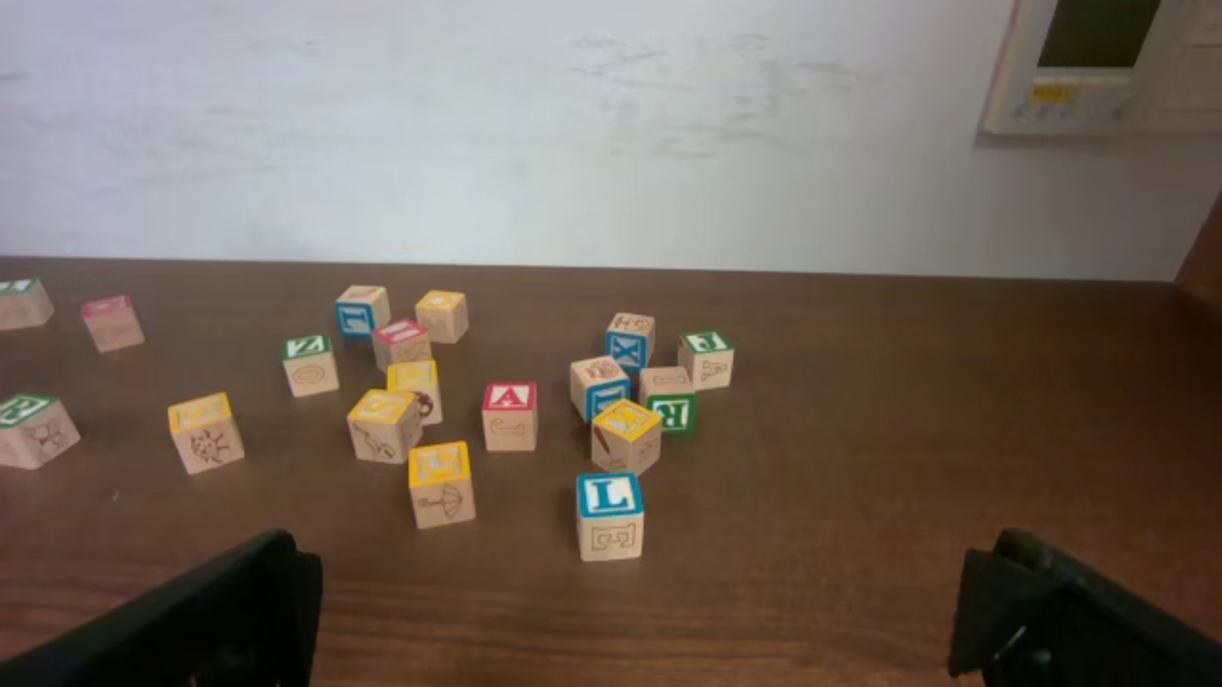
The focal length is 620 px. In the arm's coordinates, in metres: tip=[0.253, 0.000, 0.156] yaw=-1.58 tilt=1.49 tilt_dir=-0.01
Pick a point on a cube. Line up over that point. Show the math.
Cube: at (41, 432)
Going straight down, the gripper lands: below the picture
Error right in the picture: about -0.334 m
Error up in the picture: about 0.219 m
Picture right, in the arm's axes = (cos(yaw), sin(yaw)) = (cos(-1.58), sin(-1.58)) = (-0.009, -1.000)
Picture up, in the arm's axes = (-sin(yaw), cos(yaw)) = (1.000, -0.009)
Move = error right * picture right + error up * picture up = -0.334 * (-0.009, -1.000) + 0.219 * (1.000, -0.009) = (0.222, 0.332) m
Goal = tip + move = (0.253, 0.000) + (0.222, 0.332) = (0.475, 0.332) m
Length of the move = sqrt(0.222^2 + 0.332^2) = 0.399 m
Lined up before the move (within 0.02 m)? 0.399 >= 0.02, so no
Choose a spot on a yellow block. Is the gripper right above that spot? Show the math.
Yellow block: at (440, 464)
Going straight down, the gripper lands: below the picture
Error right in the picture: about -0.088 m
Error up in the picture: about 0.182 m
Picture right, in the arm's axes = (cos(yaw), sin(yaw)) = (cos(-1.58), sin(-1.58)) = (-0.009, -1.000)
Picture up, in the arm's axes = (-sin(yaw), cos(yaw)) = (1.000, -0.009)
Move = error right * picture right + error up * picture up = -0.088 * (-0.009, -1.000) + 0.182 * (1.000, -0.009) = (0.183, 0.086) m
Goal = tip + move = (0.253, 0.000) + (0.183, 0.086) = (0.436, 0.086) m
Length of the move = sqrt(0.183^2 + 0.086^2) = 0.202 m
Lined up (within 0.02 m)? 0.202 >= 0.02, so no
